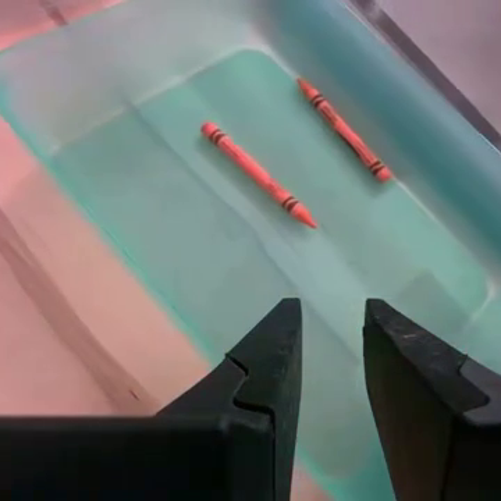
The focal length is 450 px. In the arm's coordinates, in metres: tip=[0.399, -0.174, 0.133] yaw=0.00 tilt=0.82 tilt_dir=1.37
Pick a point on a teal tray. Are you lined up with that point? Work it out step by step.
Teal tray: pixel (483, 251)
Spot straight below the gripper: (264, 394)
Offset right in the image ≈ 0.139 m
Offset up in the image ≈ 0.092 m
Image right, in the arm's axes = (cos(yaw), sin(yaw)) = (cos(0.00), sin(0.00)) = (1.000, 0.000)
Image up, in the arm's axes = (-sin(yaw), cos(yaw)) = (0.000, 1.000)
Move = offset right × image right + offset up × image up = 0.139 × (1.000, 0.000) + 0.092 × (0.000, 1.000) = (0.139, 0.092) m
Goal = tip + move = (0.399, -0.174) + (0.139, 0.092) = (0.538, -0.082) m
Length of the move = √(0.139² + 0.092²) = 0.167 m
Lined up (within 0.02 m)? 0.167 ≥ 0.02, so no
